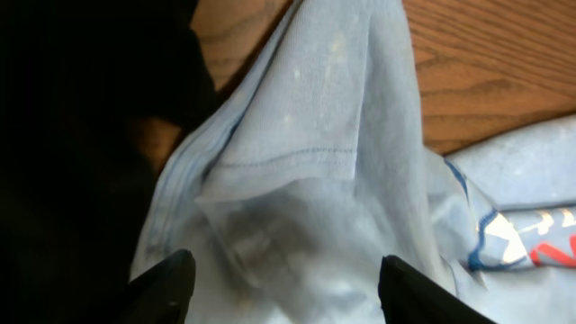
[INFO] the spot at (228, 268)-the spot at (510, 164) closer to camera: The spot at (228, 268).
[INFO] closer to viewer the spot at (517, 26) vs the spot at (418, 293): The spot at (418, 293).
[INFO] the spot at (260, 217) camera range: 0.144 m.
[INFO] viewer distance to the spot at (322, 131): 0.135 m.
[INFO] estimated depth of the spot at (335, 58): 0.124 m.
[INFO] distance from the spot at (418, 293) to the spot at (510, 164): 0.160 m.
